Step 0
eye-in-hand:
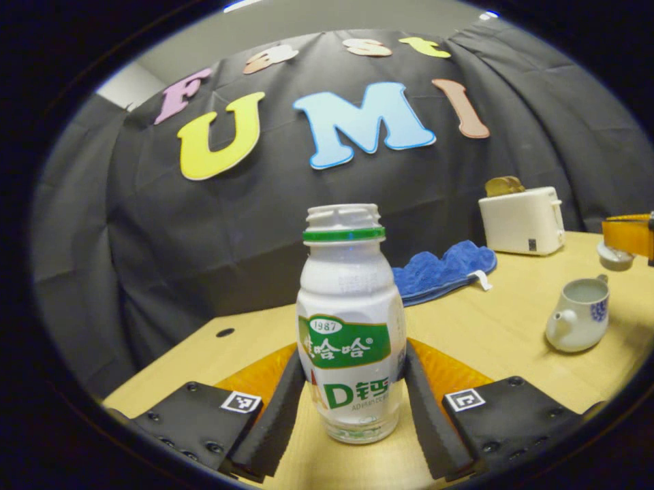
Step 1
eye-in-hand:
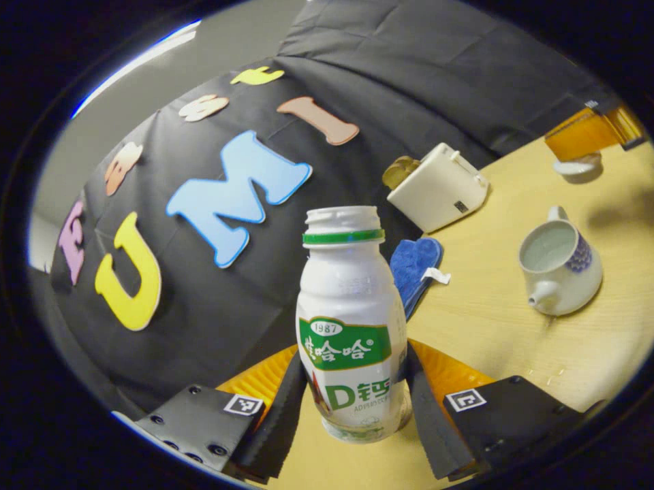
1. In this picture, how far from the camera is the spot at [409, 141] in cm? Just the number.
56.7
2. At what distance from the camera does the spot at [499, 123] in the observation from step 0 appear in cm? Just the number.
46.2
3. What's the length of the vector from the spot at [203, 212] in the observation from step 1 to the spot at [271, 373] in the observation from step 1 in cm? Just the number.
51.0
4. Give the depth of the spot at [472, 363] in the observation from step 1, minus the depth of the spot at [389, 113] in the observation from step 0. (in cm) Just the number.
-36.1
